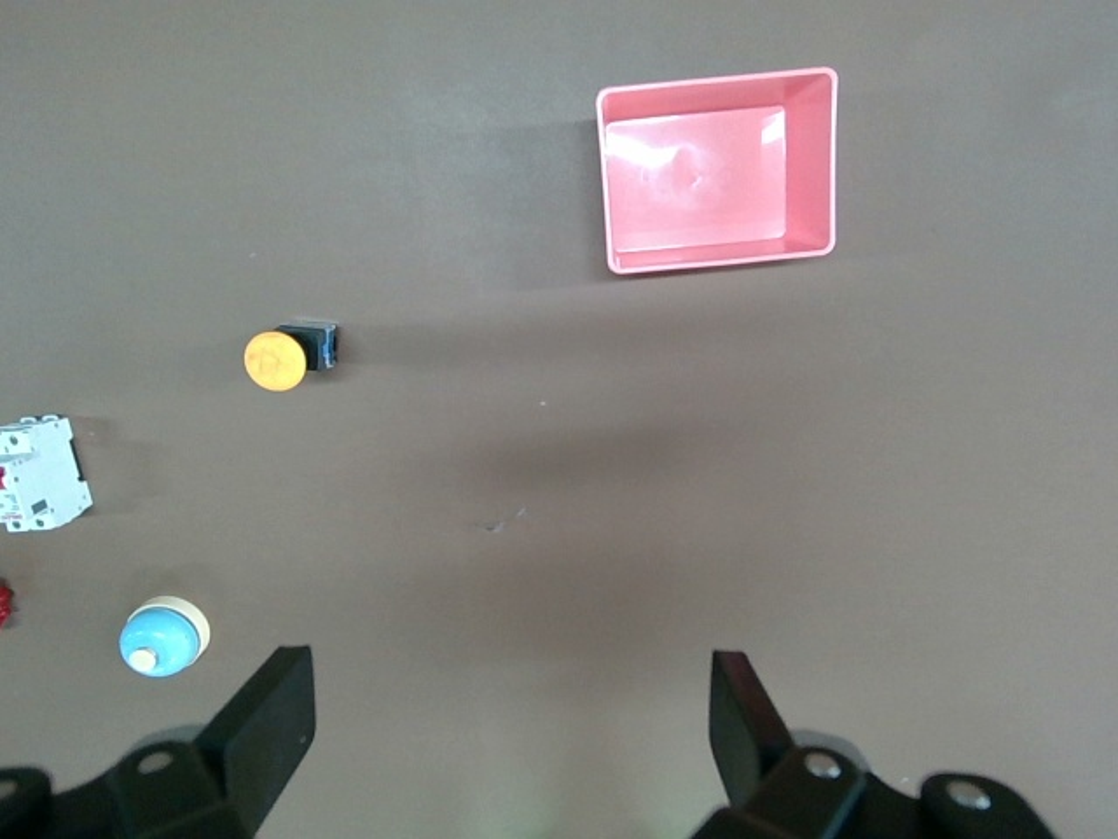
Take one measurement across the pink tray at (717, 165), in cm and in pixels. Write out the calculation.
Real size ≈ 15.2 cm
Edges: (603, 181), (834, 160)
Apparent size = √((834 − 603)² + (181 − 160)²) = 232 px
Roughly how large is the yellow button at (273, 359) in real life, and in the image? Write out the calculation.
Real size ≈ 3.7 cm
Edges: (254, 340), (297, 383)
Apparent size = √((297 − 254)² + (383 − 340)²) = 61 px
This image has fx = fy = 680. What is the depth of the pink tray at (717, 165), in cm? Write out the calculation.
Distance = focal length × real size ÷ apparent size = 680 × 15.2 ÷ 232 = 44.6 cm
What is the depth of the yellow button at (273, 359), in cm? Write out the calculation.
Distance = focal length × real size ÷ apparent size = 680 × 3.7 ÷ 61 = 41.2 cm
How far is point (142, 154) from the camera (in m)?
0.47
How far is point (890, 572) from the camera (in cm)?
56.7
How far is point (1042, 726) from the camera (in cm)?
61.3
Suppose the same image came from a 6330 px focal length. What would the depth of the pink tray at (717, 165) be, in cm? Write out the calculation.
Distance = focal length × real size ÷ apparent size = 6330 × 15.2 ÷ 232 = 414.7 cm
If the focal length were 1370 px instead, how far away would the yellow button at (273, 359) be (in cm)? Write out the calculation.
Distance = focal length × real size ÷ apparent size = 1370 × 3.7 ÷ 61 = 83.1 cm
